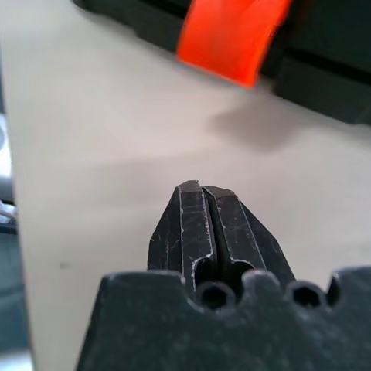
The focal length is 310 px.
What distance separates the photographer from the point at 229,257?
63 mm

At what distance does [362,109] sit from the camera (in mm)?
133

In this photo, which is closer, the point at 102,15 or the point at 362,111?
the point at 362,111

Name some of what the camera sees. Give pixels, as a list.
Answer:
- orange latch (231, 35)

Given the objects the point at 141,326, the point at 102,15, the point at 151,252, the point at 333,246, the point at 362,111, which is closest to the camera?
the point at 141,326

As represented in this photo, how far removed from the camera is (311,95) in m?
0.140

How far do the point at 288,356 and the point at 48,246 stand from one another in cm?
9.8

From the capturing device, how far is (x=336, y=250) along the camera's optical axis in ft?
0.371

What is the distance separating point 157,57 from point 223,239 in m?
0.122

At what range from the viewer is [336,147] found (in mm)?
138

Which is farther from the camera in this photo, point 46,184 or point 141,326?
point 46,184

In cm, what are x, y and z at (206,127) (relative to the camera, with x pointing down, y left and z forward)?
(-2.7, -1.0, 14.0)

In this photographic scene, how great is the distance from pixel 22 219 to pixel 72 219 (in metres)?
0.020

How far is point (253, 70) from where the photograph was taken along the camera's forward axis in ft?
0.390

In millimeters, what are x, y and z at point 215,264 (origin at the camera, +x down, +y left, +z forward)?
(17, -6, 64)

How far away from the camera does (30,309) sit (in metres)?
0.104

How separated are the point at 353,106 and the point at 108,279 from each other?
128 millimetres

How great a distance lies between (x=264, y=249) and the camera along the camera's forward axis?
0.217 feet
